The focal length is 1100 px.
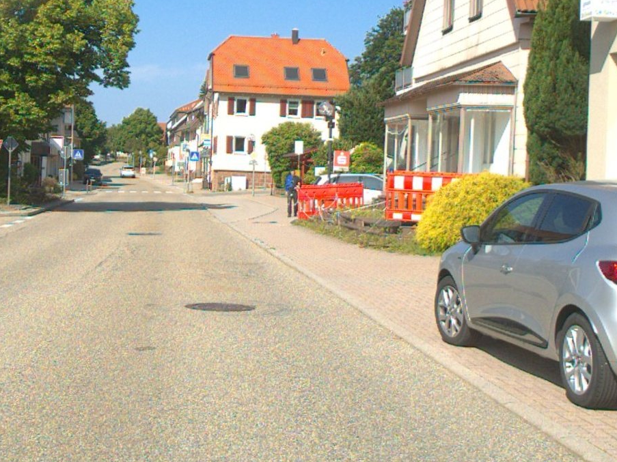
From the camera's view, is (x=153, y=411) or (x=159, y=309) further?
(x=159, y=309)

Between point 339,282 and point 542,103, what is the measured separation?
6.80 metres

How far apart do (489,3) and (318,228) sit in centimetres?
703

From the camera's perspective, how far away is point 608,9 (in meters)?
16.0

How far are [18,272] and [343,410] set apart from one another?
10.4m

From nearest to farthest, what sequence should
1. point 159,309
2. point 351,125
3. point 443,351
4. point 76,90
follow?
point 443,351 < point 159,309 < point 76,90 < point 351,125

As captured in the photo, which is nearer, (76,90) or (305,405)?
(305,405)

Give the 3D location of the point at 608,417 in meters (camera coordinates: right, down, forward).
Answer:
(1.88, 1.12, 7.29)

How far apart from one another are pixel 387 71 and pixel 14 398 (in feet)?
179

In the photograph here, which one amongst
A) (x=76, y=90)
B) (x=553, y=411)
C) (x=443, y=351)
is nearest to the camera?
(x=553, y=411)

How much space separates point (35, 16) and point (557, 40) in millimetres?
23696

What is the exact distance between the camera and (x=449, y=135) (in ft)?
95.7

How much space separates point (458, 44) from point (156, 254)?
11.4m

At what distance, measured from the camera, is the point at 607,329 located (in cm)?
733

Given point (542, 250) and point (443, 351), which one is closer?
point (542, 250)

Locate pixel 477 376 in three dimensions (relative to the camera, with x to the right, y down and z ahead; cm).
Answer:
(126, 104, 861)

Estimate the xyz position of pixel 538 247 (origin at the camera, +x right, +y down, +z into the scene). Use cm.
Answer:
(167, 11, 834)

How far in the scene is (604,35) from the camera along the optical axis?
1675 cm

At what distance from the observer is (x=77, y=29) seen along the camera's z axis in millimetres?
42863

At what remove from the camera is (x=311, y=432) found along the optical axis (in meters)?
6.68

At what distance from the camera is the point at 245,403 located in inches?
293

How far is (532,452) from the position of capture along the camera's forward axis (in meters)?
6.43

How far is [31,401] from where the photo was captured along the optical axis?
24.2 feet
